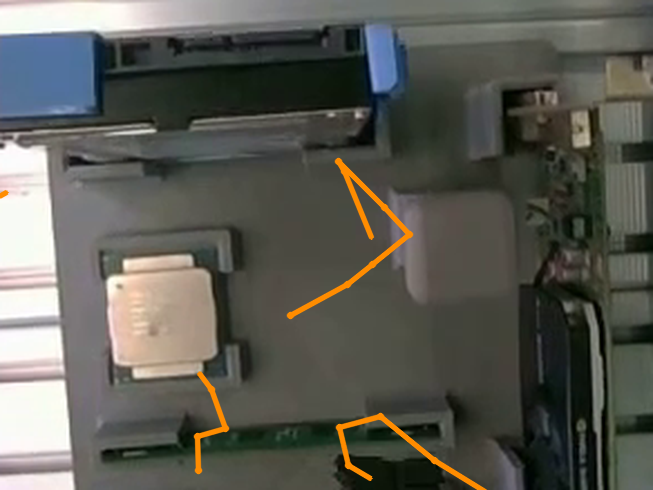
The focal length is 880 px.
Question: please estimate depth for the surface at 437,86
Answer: Around 0.369 metres

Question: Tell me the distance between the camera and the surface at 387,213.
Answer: Around 0.372 metres

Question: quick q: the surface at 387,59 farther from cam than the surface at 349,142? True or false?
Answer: False

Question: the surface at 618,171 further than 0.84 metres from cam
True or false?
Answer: False

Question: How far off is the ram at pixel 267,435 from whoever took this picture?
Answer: Around 0.366 metres

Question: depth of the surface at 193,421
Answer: Around 0.376 metres

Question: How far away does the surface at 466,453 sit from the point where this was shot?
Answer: Around 0.377 metres

